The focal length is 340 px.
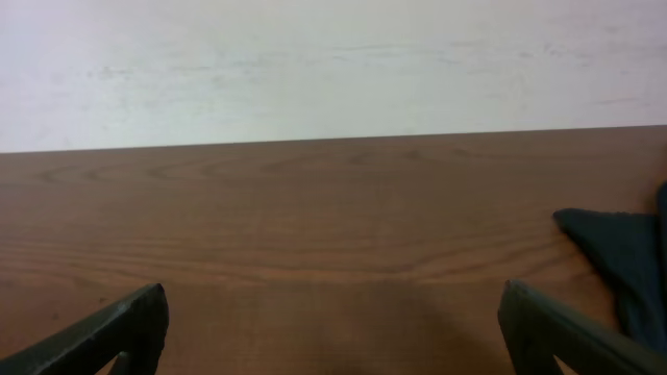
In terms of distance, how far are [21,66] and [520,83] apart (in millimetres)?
835

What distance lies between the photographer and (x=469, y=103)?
0.559m

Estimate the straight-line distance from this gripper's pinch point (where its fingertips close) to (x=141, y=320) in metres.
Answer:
0.049

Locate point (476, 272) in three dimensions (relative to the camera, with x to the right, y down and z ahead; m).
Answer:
(0.138, 0.081, 0.318)

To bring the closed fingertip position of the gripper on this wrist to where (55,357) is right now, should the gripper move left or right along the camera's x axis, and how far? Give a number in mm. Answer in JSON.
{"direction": "left", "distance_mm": 50}

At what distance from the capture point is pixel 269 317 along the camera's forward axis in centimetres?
29.1

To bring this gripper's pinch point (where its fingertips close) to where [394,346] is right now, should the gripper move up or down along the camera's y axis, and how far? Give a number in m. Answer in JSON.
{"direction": "down", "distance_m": 0.089}

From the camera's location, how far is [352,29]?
1.688ft

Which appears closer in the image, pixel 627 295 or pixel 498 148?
pixel 627 295

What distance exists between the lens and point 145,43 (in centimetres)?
54.2

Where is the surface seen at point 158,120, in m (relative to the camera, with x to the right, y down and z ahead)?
(-0.310, -0.119, 0.607)

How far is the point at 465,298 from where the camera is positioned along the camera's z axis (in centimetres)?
29.3

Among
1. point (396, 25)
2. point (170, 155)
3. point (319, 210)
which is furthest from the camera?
point (170, 155)

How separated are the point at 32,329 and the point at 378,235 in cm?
33.3

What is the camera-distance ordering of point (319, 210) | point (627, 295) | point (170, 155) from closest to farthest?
point (627, 295)
point (319, 210)
point (170, 155)

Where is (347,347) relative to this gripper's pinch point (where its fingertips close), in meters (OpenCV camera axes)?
(0.013, 0.091, 0.167)

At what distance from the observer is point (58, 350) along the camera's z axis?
0.205 feet

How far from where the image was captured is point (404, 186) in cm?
45.5

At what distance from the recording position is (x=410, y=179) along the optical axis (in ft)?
1.542

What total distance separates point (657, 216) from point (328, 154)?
1.353ft

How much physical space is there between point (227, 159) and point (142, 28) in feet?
0.803

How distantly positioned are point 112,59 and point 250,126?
0.819 ft

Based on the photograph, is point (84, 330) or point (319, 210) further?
point (319, 210)

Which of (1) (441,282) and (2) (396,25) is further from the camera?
(2) (396,25)

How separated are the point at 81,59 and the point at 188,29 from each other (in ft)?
0.654

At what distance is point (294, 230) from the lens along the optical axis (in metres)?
0.391

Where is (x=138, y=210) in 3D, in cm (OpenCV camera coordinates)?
(-25.7, 3.3, 45.0)
